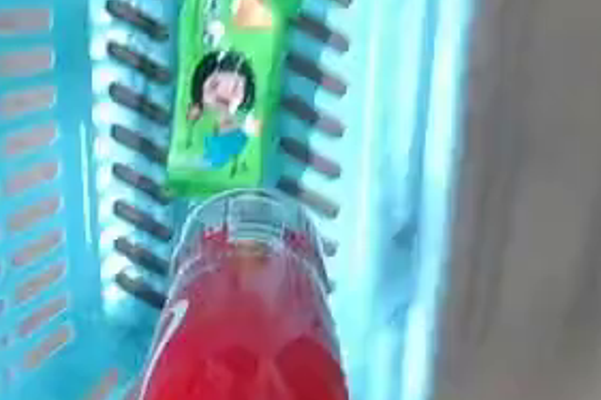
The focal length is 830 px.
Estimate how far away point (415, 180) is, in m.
0.259
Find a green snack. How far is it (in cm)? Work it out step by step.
Location: (238, 7)
Endpoints: (180, 68), (279, 88)
Size in the image = √((279 − 180)² + (88 − 68)²) = 101 px
True size ≈ 4.9 cm
Distance from the camera = focal length × true size ÷ size in the image = 830 × 4.9 ÷ 101 = 40.3 cm
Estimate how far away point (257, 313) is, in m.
0.192
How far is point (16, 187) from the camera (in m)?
0.412
